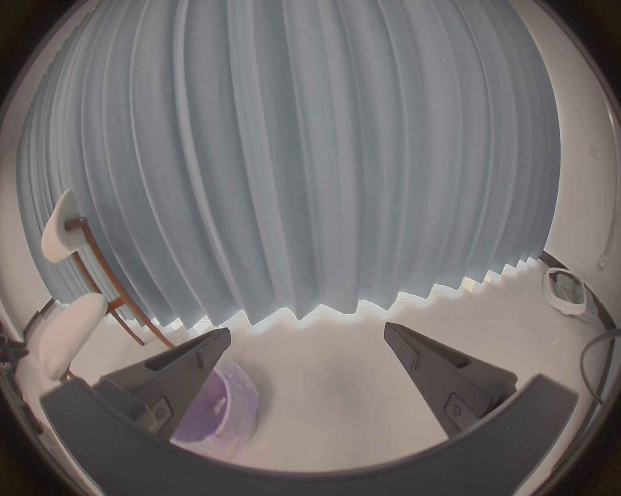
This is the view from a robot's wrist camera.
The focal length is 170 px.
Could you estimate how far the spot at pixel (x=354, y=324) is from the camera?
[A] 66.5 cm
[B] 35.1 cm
A
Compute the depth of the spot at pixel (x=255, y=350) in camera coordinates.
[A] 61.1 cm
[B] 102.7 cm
A
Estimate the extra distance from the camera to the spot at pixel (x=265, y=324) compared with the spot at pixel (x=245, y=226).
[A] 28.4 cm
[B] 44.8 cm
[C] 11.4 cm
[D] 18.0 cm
D
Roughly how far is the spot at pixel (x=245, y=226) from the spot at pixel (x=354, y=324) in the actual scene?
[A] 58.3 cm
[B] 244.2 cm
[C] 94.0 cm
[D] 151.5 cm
A
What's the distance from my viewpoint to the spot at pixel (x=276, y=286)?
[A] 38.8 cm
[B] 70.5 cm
B
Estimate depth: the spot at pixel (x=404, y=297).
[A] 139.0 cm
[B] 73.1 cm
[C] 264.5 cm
B
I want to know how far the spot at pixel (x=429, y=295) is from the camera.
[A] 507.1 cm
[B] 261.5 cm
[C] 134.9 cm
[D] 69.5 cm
D
